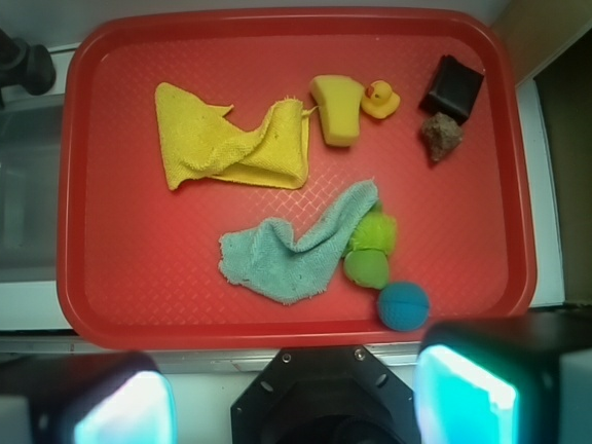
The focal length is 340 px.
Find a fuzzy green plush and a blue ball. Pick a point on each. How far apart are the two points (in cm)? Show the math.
Fuzzy green plush: pixel (370, 255), depth ≈ 26.2 cm
Blue ball: pixel (404, 306), depth ≈ 26.0 cm
Difference in the image plane ≈ 4.7 cm
Depth difference = 26.2 - 26.0 = 0.2 cm
Straight-line distance = sqrt(difference in the image plane^2 + depth difference^2) = sqrt(4.7^2 + 0.2^2) = 4.7 cm
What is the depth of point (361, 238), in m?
0.263
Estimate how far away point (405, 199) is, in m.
0.296
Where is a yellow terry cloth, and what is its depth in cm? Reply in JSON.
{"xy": [226, 144], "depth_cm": 26.7}
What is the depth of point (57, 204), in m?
0.287
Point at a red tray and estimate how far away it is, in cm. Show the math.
Location: (117, 297)
Opposite edges: (60, 182), (525, 174)
Apparent size = sqrt((525 - 60)^2 + (182 - 174)^2) = 465 px
Physical size ≈ 40.0 cm
Depth = focal length * physical size / apparent size = 340 * 40.0 / 465 = 29.2 cm
